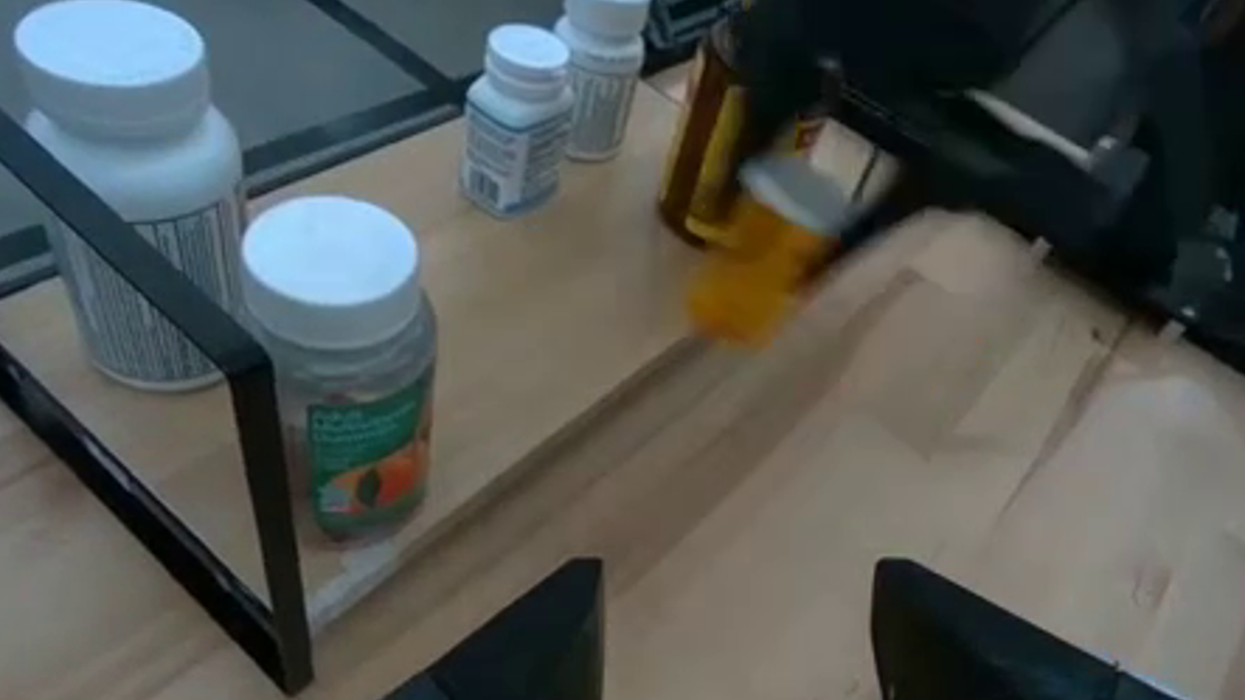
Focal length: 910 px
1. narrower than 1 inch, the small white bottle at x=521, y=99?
No.
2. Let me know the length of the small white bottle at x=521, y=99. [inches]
3.5
